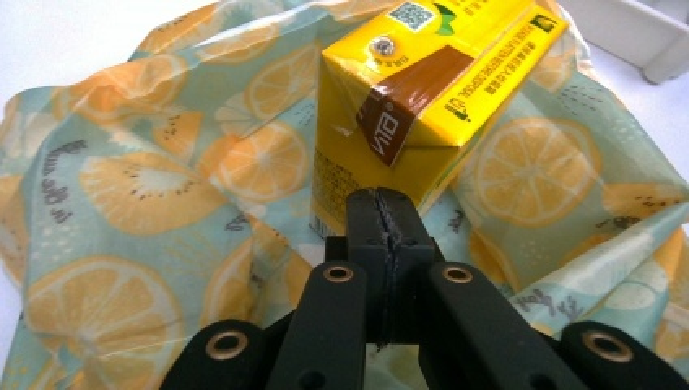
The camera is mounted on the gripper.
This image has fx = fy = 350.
Q1. Distance, point x=57, y=90 to point x=657, y=69? Report lengths in cm. Return JSON.
A1. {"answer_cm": 34.4}

Q2. Point x=155, y=190 is how far from the camera? Report lengths in cm. Return JSON.
A2. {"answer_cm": 11.4}

Q3. Does point x=181, y=90 fall at a range of less than 6.8 cm from the camera? Return JSON.
A3. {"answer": false}

Q4. What depth does the camera see point x=57, y=90 at? Report lengths in cm. Return JSON.
A4. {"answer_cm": 12.6}

Q5. Which is closer to where the photo was taken from, point x=615, y=156 or point x=616, y=273? Return JSON.
A5. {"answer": "point x=616, y=273"}

Q6. Which has the lower depth value, point x=657, y=69 or point x=637, y=286? Return JSON.
A6. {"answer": "point x=637, y=286"}

Q7. How far is it from point x=615, y=156 over to point x=616, y=273? Report lengths in cm. Return JSON.
A7. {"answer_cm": 4.9}

